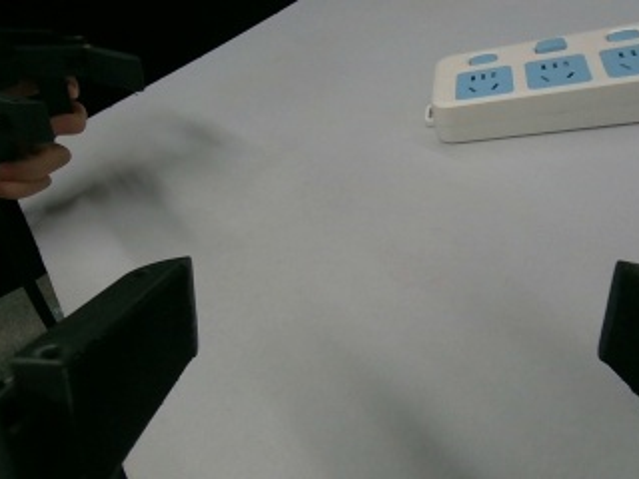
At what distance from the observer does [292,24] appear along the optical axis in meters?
0.53

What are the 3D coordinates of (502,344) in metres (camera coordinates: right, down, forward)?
(0.078, 0.045, 0.180)

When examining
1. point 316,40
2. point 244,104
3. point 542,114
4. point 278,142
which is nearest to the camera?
point 542,114

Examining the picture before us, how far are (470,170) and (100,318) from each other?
231 millimetres

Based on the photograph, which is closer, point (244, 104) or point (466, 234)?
point (466, 234)

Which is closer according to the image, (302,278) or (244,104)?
(302,278)

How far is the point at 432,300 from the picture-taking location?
0.677 ft

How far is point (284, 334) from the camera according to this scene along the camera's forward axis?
0.735 feet

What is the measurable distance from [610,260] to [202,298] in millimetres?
216

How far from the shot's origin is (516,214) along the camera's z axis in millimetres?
223

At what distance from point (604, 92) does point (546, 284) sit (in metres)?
0.12

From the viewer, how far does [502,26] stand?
1.184ft

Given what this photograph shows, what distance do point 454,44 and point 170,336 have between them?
14.50 inches

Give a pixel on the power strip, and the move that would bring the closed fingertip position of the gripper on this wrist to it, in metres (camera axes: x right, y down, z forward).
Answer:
[590,76], offset (0.135, -0.099, 0.121)

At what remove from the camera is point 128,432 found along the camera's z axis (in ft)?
0.23

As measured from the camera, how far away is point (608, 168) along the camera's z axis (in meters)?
0.22

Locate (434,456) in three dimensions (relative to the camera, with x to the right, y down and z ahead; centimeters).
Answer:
(4.4, 8.2, 16.1)

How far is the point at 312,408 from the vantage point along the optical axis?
19.2cm
